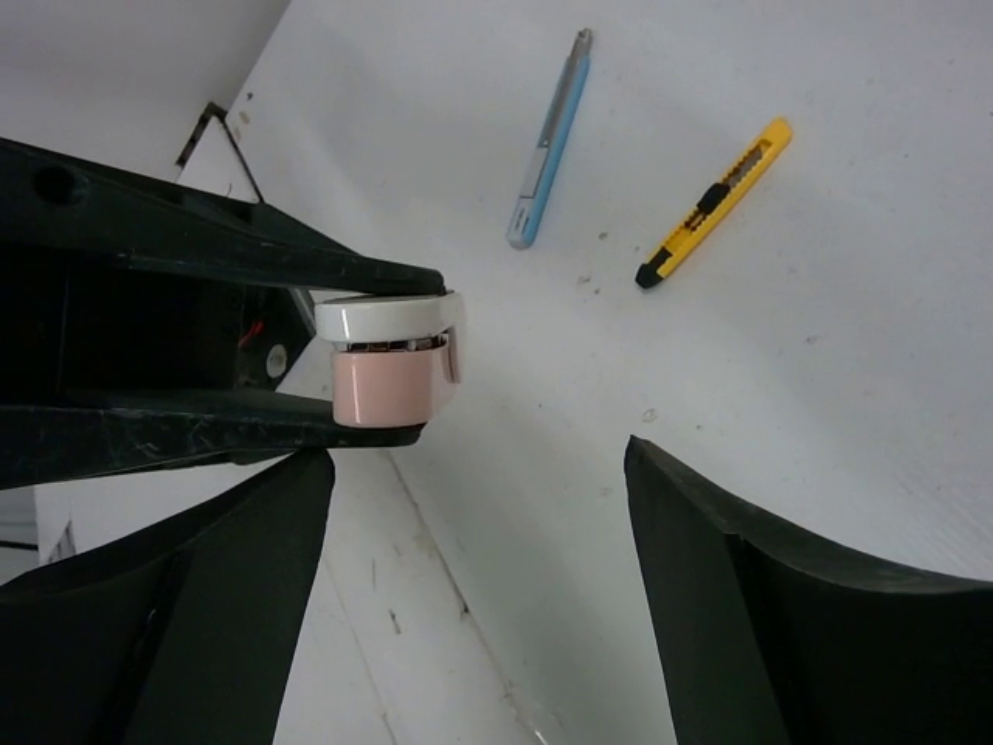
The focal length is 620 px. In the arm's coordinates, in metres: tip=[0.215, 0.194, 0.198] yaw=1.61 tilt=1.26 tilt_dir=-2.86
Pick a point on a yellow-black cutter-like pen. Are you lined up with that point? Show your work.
Yellow-black cutter-like pen: pixel (770, 143)
Where the gripper would land, going straight down: (477, 456)
Error right in the picture: about 0.050 m
Error up in the picture: about 0.169 m
Picture right, in the arm's axes = (cos(yaw), sin(yaw)) = (cos(1.61), sin(1.61)) = (-0.039, 0.999)
Picture up, in the arm's axes = (-sin(yaw), cos(yaw)) = (-0.999, -0.039)
Move = error right * picture right + error up * picture up = 0.050 * (-0.039, 0.999) + 0.169 * (-0.999, -0.039) = (-0.171, 0.043) m
Goal = tip + move = (0.215, 0.194) + (-0.171, 0.043) = (0.044, 0.237) m
Length of the move = sqrt((-0.171)^2 + 0.043^2) = 0.176 m
Lined up (within 0.02 m)? 0.176 >= 0.02, so no
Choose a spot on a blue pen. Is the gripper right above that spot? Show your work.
Blue pen: pixel (539, 177)
Where the gripper would land, going straight down: (477, 456)
Error right in the picture: about -0.081 m (measured in the arm's xy plane; from this camera angle, the point appears right of the landing spot)
Error up in the picture: about 0.204 m
Picture right, in the arm's axes = (cos(yaw), sin(yaw)) = (cos(1.61), sin(1.61)) = (-0.039, 0.999)
Picture up, in the arm's axes = (-sin(yaw), cos(yaw)) = (-0.999, -0.039)
Move = error right * picture right + error up * picture up = -0.081 * (-0.039, 0.999) + 0.204 * (-0.999, -0.039) = (-0.201, -0.089) m
Goal = tip + move = (0.215, 0.194) + (-0.201, -0.089) = (0.014, 0.105) m
Length of the move = sqrt((-0.201)^2 + (-0.089)^2) = 0.220 m
Lined up (within 0.02 m)? 0.220 >= 0.02, so no
